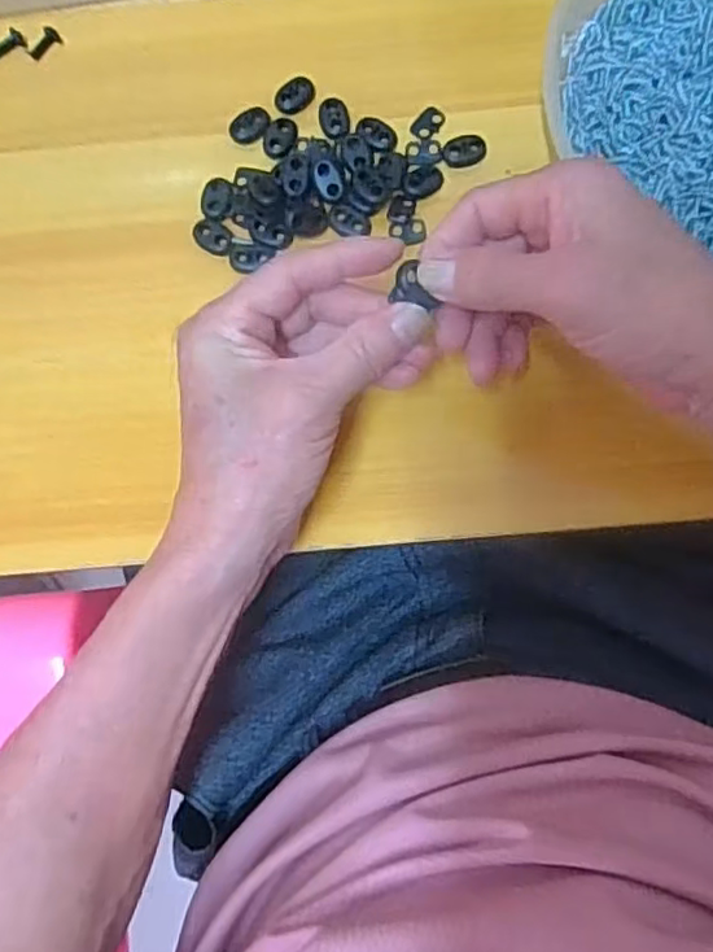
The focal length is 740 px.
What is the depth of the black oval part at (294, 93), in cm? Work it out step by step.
Opposite edges: (277, 109), (312, 83)
Real size ≈ 2.3 cm
Size in pixels = sqrt((312 - 277)^2 + (109 - 83)^2) = 44 px
Depth = focal length * real size / size in pixels = 740 * 2.3 / 44 = 38.7 cm
